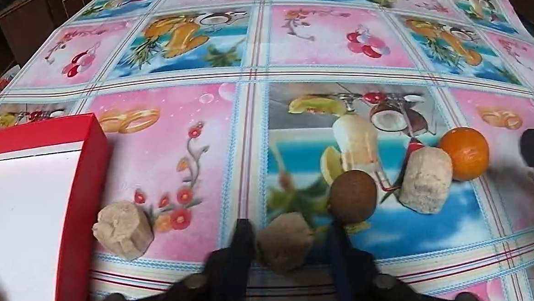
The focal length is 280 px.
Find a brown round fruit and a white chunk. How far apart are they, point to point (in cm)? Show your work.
Brown round fruit: pixel (353, 193), depth: about 11.7 cm
White chunk: pixel (123, 230), depth: about 10.9 cm
Difference in the image plane: about 10.4 cm
Depth difference = 11.7 - 10.9 = 0.8 cm
Straight-line distance = sqrt(difference in the image plane^2 + depth difference^2) = sqrt(10.4^2 + 0.8^2) = 10.4 cm
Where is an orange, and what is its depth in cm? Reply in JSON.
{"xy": [468, 149], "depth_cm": 13.1}
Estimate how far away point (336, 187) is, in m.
0.121
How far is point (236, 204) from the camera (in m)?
0.137
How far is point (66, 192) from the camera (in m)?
0.128
